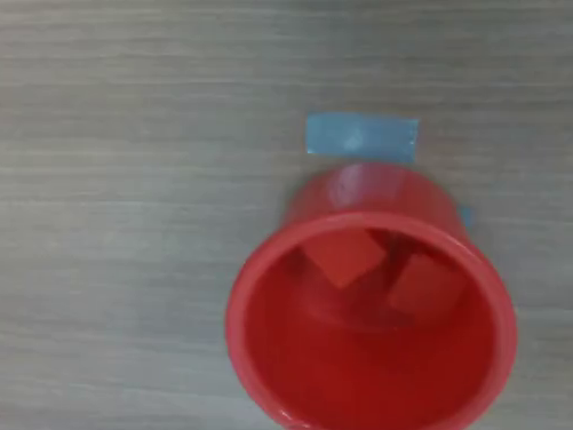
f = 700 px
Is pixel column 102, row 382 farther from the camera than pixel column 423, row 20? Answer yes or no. Yes
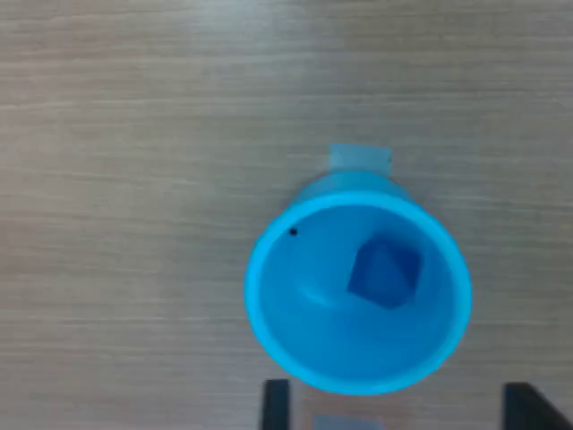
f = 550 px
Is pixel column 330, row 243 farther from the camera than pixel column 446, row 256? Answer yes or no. Yes
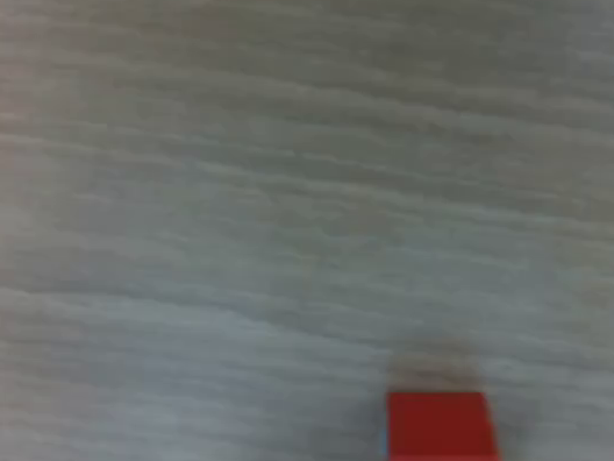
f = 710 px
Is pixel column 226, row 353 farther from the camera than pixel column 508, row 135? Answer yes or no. Yes
